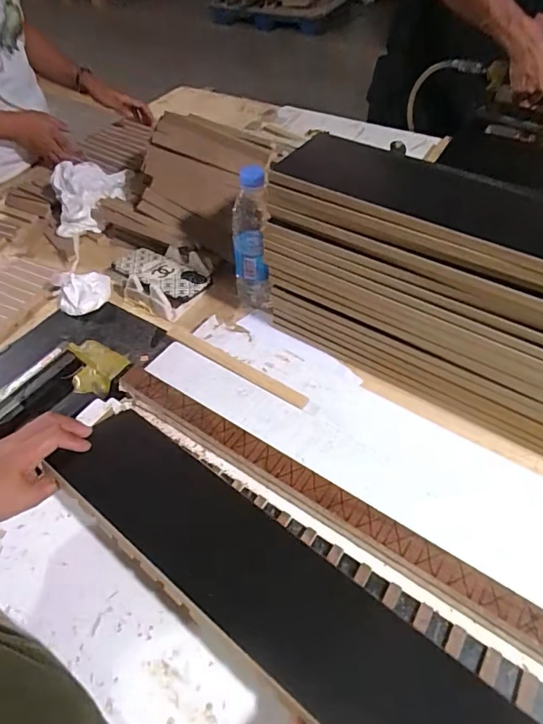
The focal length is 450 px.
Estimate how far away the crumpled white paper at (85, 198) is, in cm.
83.9
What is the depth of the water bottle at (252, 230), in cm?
66.7
